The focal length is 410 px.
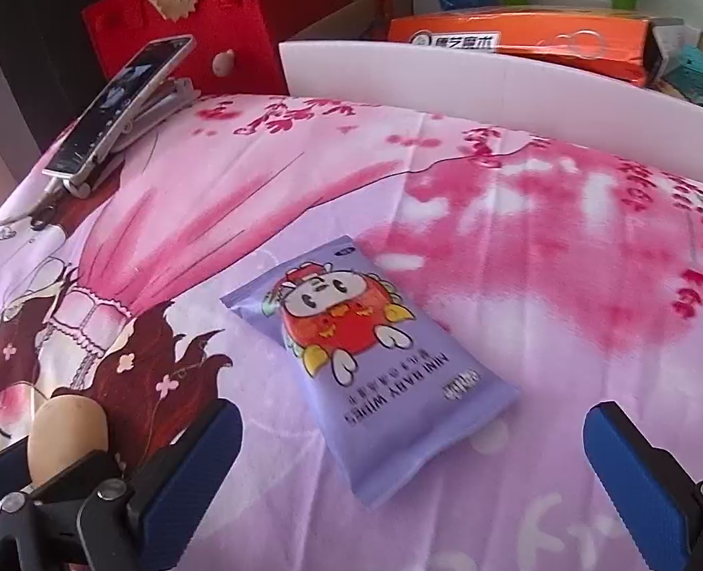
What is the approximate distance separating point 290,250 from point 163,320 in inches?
2.71

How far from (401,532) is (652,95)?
0.900 ft

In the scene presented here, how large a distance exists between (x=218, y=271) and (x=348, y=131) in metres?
0.123

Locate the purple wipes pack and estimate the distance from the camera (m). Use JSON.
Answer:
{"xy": [369, 365], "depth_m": 0.131}

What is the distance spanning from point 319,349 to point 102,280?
0.488 ft

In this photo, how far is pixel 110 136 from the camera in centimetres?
26.3

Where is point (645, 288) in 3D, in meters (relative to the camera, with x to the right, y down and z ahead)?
(0.129, 0.002, 0.148)

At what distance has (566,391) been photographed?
0.427 ft

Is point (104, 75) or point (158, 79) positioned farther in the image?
point (104, 75)

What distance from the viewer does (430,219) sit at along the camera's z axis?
19.0cm

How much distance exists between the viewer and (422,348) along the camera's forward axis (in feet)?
0.443

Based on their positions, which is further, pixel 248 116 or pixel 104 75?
pixel 104 75

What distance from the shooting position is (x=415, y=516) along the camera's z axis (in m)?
0.115

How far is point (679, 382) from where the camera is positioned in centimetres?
12.0

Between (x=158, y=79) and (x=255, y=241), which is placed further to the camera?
(x=158, y=79)

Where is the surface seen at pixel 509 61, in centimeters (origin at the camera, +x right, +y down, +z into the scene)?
(9.9, -14.7, 22.5)

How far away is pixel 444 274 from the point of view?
16.9cm

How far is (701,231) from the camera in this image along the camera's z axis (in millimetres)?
161
